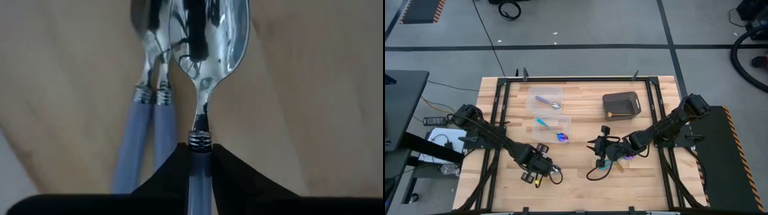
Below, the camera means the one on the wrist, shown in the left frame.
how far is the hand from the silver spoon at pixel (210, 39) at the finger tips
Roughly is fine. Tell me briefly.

The silver spoon at pixel (210, 39) lies roughly 2 in from the fingertips.

